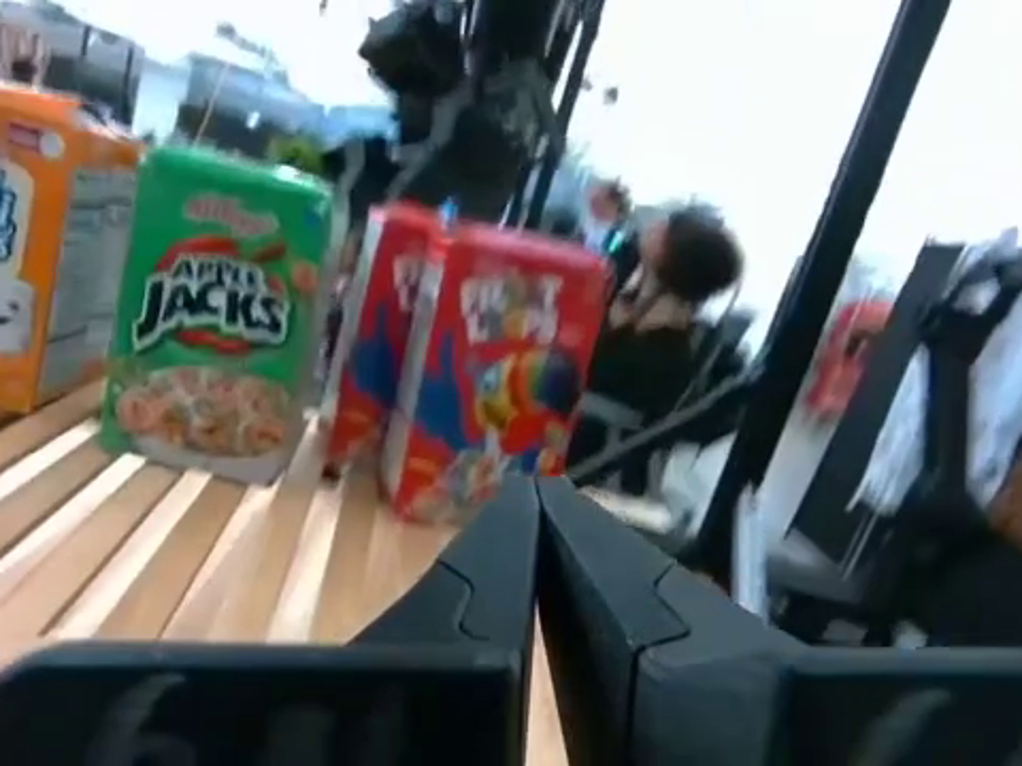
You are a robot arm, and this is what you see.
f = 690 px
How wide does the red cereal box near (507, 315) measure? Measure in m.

Approximately 0.077 meters.

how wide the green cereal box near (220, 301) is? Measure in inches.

Probably around 3.1 inches.

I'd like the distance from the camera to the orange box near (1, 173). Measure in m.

0.268 meters from the camera.

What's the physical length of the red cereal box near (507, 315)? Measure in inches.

It measures roughly 4.8 inches.

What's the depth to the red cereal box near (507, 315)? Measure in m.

Looks like 0.290 meters.

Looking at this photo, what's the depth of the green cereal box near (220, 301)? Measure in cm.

The depth is 27.0 centimeters.

